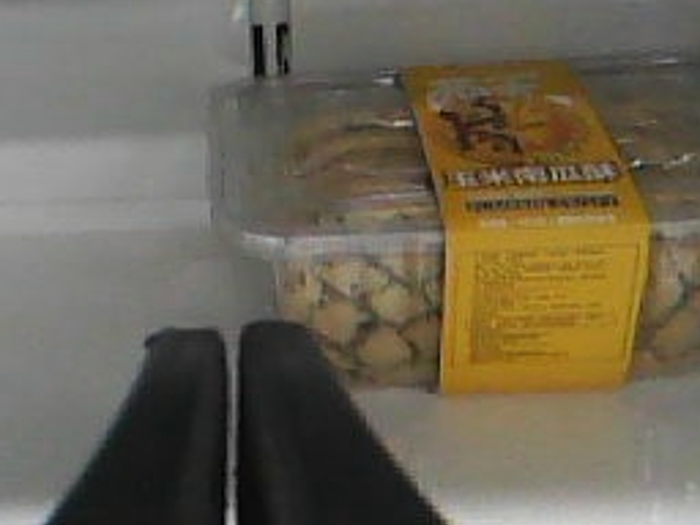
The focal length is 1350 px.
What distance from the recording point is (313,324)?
539 mm

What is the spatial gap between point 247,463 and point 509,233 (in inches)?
15.57

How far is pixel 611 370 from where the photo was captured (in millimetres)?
542

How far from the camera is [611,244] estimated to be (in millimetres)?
496

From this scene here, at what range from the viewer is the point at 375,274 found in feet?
1.702

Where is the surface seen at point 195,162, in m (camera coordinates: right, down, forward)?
(-0.074, -0.048, 0.653)

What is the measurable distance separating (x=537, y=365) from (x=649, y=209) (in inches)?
3.06

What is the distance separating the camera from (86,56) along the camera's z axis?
621 mm

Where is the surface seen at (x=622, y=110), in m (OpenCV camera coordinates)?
(0.113, -0.064, 0.572)

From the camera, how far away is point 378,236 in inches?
19.46

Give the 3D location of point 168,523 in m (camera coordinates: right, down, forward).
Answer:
(-0.011, 0.016, 0.085)

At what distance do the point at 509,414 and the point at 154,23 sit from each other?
23.7cm

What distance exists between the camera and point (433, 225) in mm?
496

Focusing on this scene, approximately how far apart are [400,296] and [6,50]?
231mm

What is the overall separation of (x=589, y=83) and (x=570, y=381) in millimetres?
137

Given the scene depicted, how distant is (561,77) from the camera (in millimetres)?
598

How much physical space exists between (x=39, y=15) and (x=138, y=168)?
91mm

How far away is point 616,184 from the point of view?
510 millimetres
